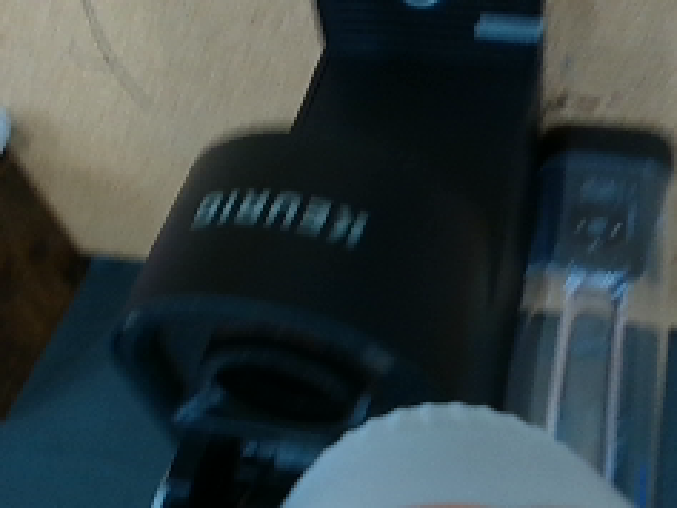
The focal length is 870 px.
Relative to the camera, the surface at x=387, y=372 sits at a depth of 26 cm.
The distance of the surface at x=141, y=438 from the surface at x=84, y=144 is about 23 cm.
The distance separating the surface at x=438, y=1 and the surface at x=4, y=355 is roughly 47 cm.
In the real scene, the surface at x=387, y=372 and the surface at x=149, y=492 are separated by 43 cm, point to point.
